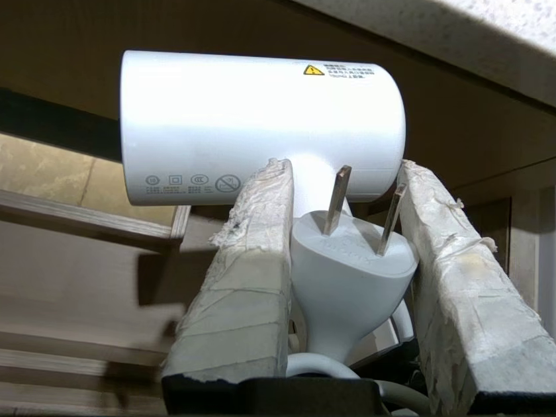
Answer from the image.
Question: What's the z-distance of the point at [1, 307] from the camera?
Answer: ~61.6 centimetres

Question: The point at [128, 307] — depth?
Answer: ~66.1 centimetres

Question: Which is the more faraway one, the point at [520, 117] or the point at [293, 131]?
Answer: the point at [520, 117]

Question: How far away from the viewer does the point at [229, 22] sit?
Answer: ~26.5 centimetres

